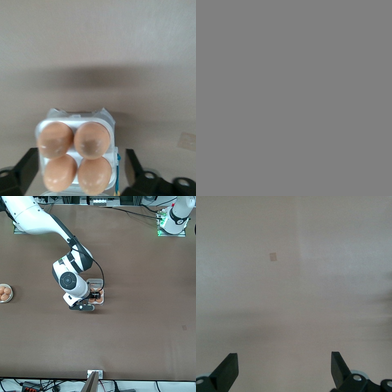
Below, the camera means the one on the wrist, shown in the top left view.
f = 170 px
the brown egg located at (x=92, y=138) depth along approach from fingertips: 2.1 cm
